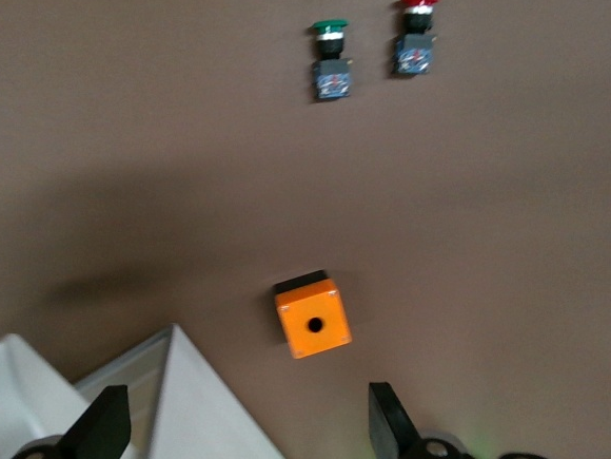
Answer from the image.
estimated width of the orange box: 8 cm
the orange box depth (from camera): 49 cm
